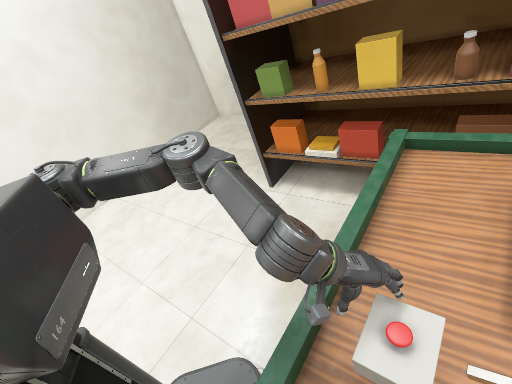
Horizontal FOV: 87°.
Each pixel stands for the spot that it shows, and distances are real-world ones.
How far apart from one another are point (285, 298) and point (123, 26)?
3.433 metres

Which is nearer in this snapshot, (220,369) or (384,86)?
(220,369)

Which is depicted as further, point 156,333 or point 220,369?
point 156,333

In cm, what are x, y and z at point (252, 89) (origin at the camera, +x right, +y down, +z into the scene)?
(-2.6, -77.1, 201.3)

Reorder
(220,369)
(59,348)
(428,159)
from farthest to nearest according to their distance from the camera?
(220,369)
(428,159)
(59,348)

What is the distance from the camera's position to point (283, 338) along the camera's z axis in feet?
1.936

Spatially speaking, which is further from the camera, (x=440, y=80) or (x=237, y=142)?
(x=237, y=142)

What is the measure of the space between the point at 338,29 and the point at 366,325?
221.1 cm

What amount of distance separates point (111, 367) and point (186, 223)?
67.65 inches

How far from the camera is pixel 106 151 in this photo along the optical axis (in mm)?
3174

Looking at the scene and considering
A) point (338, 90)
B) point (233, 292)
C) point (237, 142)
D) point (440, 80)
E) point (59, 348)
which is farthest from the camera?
point (237, 142)

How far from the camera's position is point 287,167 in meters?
2.560

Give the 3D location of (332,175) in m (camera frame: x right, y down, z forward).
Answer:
(0.656, -0.141, 2.294)

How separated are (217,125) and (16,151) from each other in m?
2.394

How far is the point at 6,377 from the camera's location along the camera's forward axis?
0.363 m

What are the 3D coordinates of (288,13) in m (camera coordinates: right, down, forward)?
(0.175, -0.963, 1.444)

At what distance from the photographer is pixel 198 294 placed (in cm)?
176.6

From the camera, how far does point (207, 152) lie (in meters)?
0.510

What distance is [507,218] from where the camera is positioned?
0.702 metres

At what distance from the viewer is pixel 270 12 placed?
1.493 m

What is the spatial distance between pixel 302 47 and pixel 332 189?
123.7 cm

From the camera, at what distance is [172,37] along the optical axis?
11.789 feet

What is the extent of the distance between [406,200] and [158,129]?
135.31 inches
